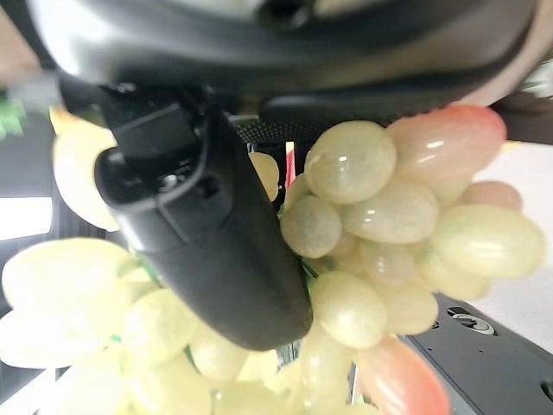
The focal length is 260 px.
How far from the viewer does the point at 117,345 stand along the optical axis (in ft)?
0.25

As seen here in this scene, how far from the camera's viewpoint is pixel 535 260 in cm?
7.3

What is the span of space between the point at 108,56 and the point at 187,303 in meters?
0.05

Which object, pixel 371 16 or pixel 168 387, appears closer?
pixel 371 16

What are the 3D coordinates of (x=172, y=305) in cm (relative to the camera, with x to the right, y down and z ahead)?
(-3.0, 2.6, 7.5)

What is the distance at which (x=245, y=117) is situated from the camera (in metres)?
0.06

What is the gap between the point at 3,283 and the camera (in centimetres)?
6.9

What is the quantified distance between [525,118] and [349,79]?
4.31 inches

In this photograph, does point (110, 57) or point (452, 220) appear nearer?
point (110, 57)

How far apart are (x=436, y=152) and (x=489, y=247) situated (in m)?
0.03

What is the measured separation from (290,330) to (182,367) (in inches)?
1.37

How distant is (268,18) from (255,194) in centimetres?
3.5

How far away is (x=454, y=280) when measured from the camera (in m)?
0.08

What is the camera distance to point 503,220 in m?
0.07

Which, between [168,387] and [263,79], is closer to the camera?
[263,79]

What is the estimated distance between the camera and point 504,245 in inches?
2.81

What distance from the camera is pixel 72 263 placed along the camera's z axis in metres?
0.07

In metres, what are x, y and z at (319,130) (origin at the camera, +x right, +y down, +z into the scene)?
(0.013, -0.024, 0.075)

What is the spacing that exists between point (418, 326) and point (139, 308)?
93 millimetres

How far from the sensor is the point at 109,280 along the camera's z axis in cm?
7.5

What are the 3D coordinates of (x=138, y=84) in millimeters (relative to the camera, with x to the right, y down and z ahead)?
(-26, -25, 49)
